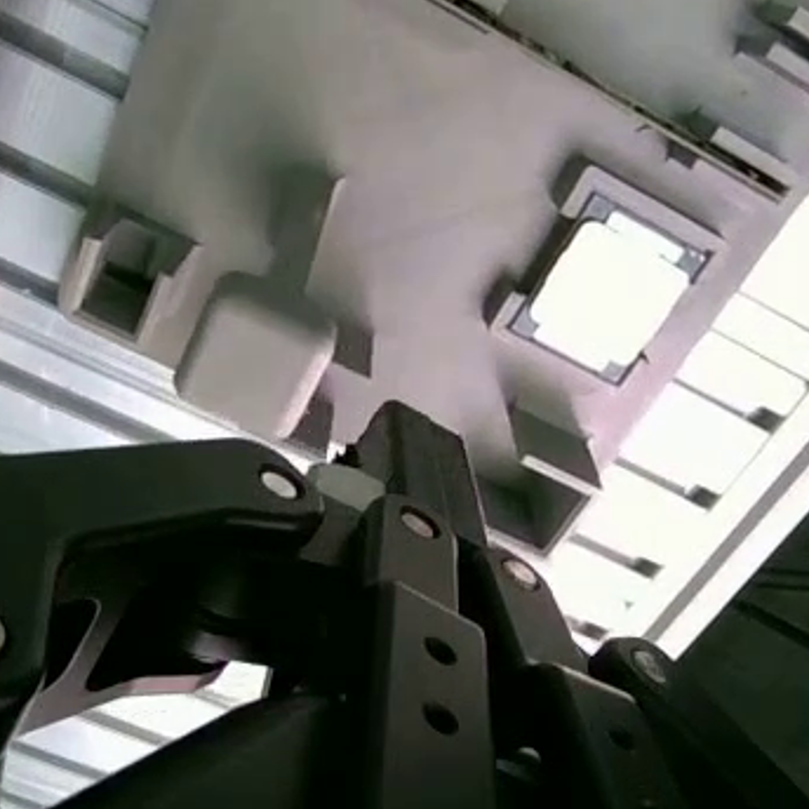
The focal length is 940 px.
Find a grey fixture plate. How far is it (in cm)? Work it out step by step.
Position in the image: (281, 67)
Opposite edges: (155, 12), (731, 291)
Span in pixels = sqrt((731 - 155)^2 + (291 - 12)^2) = 640 px
Actual span ≈ 21.6 cm
Depth = focal length * actual span / span in pixels = 940 * 21.6 / 640 = 31.7 cm
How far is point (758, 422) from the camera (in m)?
0.366
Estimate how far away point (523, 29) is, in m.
0.289
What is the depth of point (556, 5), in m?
0.286
